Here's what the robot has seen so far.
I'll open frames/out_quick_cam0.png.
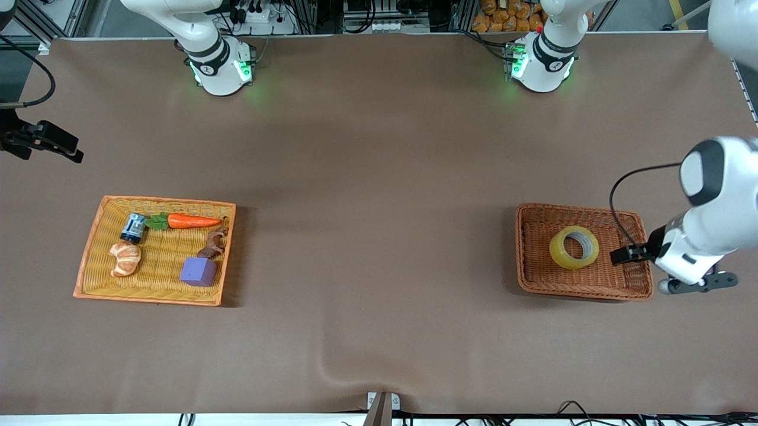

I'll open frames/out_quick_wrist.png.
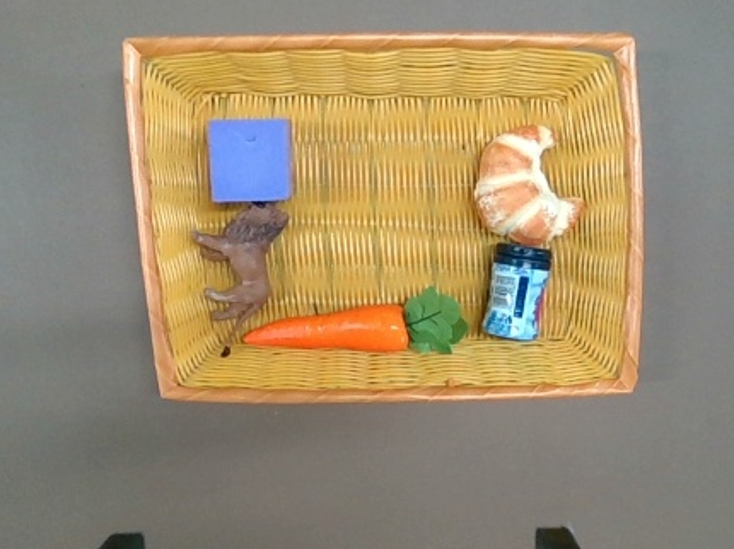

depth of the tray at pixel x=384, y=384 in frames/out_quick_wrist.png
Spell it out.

Fifty-four centimetres.

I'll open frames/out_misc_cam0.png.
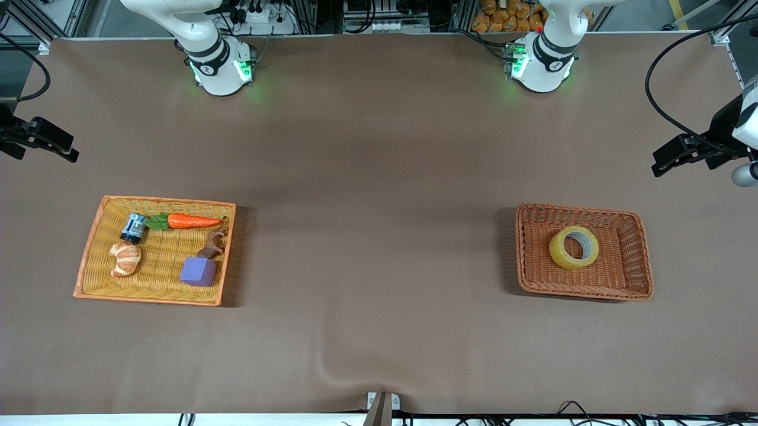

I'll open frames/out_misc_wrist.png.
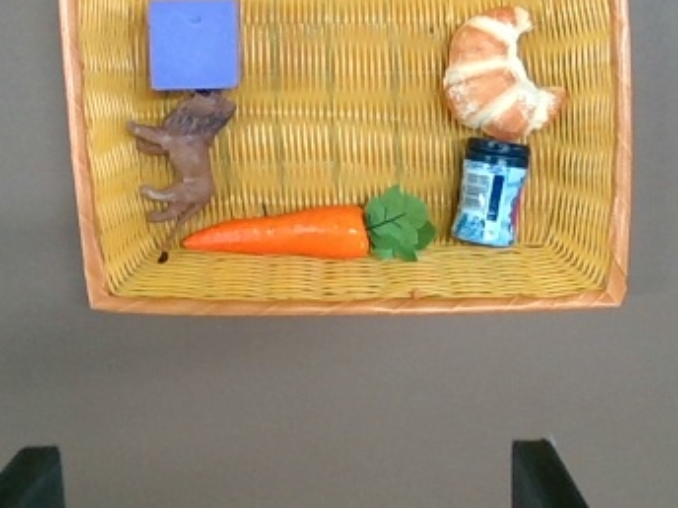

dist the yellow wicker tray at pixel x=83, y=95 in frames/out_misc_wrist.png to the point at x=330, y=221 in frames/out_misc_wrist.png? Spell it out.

Twenty centimetres.

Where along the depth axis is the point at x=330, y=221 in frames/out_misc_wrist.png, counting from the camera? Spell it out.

Fifty-eight centimetres.

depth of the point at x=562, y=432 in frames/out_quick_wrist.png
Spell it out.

Sixty centimetres.

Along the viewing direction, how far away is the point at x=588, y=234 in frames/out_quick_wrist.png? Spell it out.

Fifty-six centimetres.

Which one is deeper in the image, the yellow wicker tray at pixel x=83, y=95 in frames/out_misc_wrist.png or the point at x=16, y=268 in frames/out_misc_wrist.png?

The point at x=16, y=268 in frames/out_misc_wrist.png.

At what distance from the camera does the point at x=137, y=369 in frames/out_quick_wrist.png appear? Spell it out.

Sixty centimetres.

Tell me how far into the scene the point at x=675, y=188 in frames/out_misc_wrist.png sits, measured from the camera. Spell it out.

Sixty-one centimetres.

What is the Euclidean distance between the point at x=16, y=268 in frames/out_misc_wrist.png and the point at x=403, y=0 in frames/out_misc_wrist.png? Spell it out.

Thirty-seven centimetres.

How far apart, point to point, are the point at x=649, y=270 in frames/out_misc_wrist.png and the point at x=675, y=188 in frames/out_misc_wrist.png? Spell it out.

Seven centimetres.

